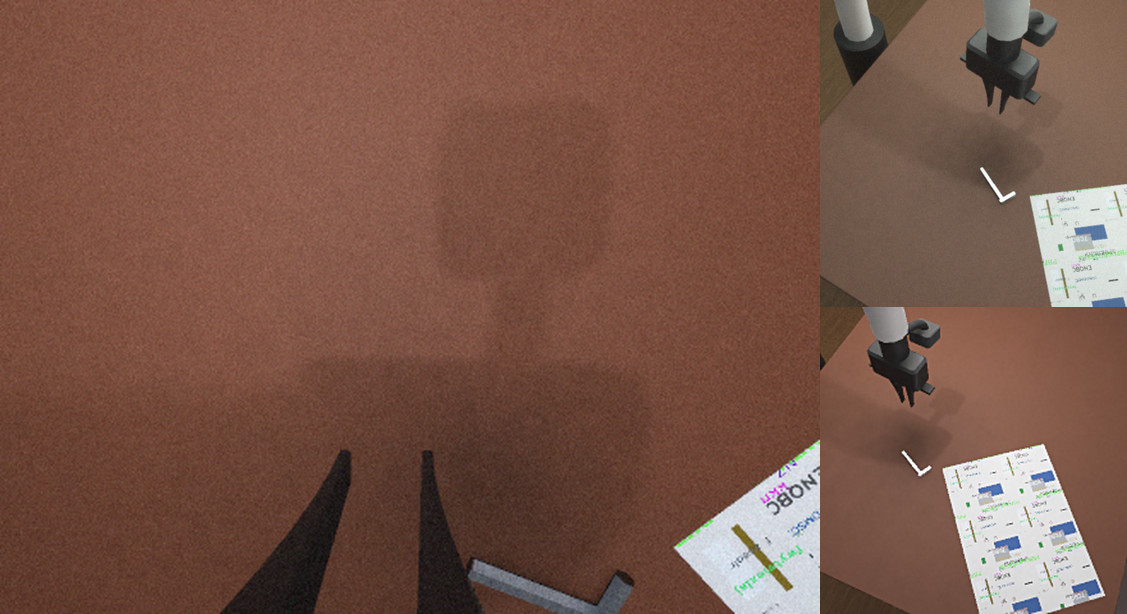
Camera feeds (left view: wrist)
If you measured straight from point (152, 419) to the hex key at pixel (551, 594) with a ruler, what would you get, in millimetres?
Looks like 177mm.
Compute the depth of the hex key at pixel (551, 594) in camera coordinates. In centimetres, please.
18.4cm or so.
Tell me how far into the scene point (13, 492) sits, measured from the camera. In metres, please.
Its depth is about 0.197m.
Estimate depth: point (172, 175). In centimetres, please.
Roughly 16.8cm.
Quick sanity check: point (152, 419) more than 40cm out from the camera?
No
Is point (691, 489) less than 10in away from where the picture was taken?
Yes
